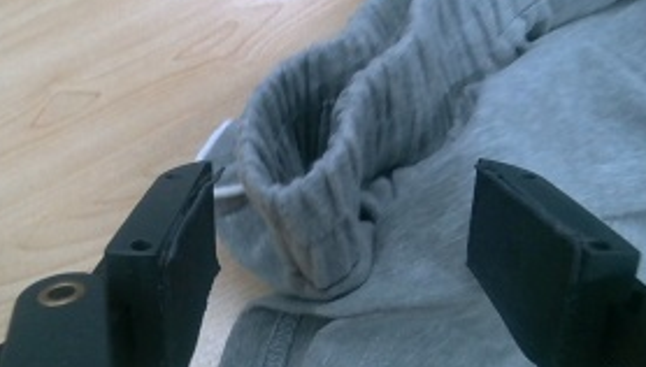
Q1. Looking at this photo, what's the depth of the spot at pixel (221, 33)?
A: 0.240m
B: 0.811m
C: 0.131m
D: 0.441m
A1. A

Q2. From the camera's point of view, is the spot at pixel (563, 277) or the spot at pixel (368, 277) farther away?
A: the spot at pixel (563, 277)
B: the spot at pixel (368, 277)
A2. B

Q3. How far is the spot at pixel (463, 354) from me, looking through this camera?
A: 0.400m
B: 0.244m
C: 0.148m
A3. C

Q4. Does the spot at pixel (98, 191) lie farther from the camera than the spot at pixel (152, 56)?
A: No
B: Yes
A4. A

Q5. Is it more than 0.41m from the camera to the spot at pixel (614, 210)?
A: Yes
B: No
A5. B

Q6. What's the spatial distance between the spot at pixel (614, 210) and the spot at pixel (368, 277)?
A: 0.089m
B: 0.132m
A6. A

